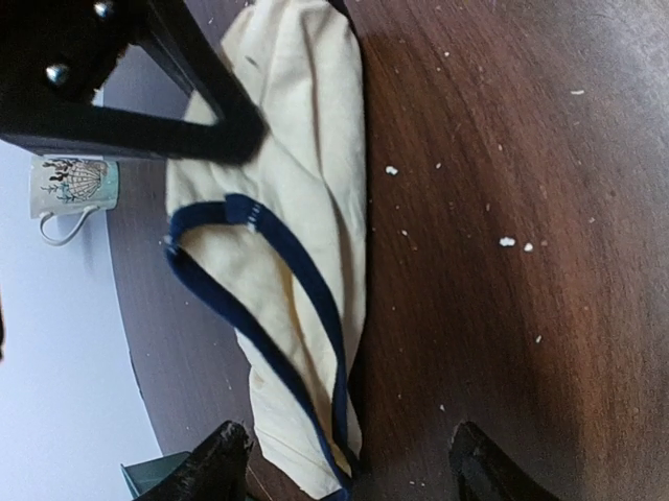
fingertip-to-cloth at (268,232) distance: 6.7cm
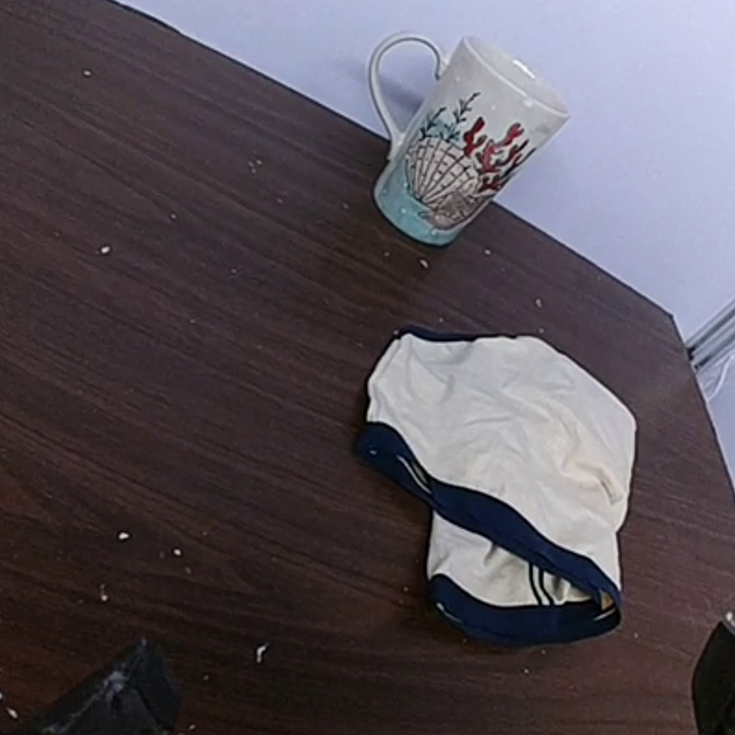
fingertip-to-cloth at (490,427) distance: 24.9cm
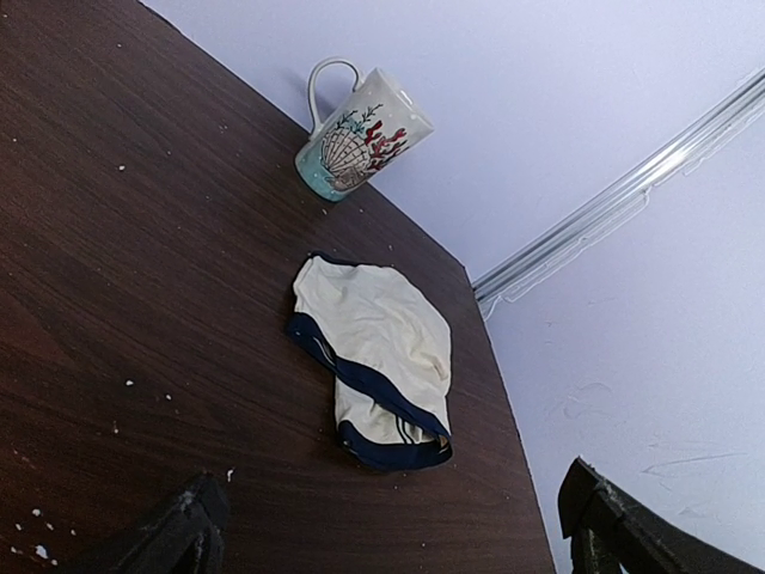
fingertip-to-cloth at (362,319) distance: 23.5cm
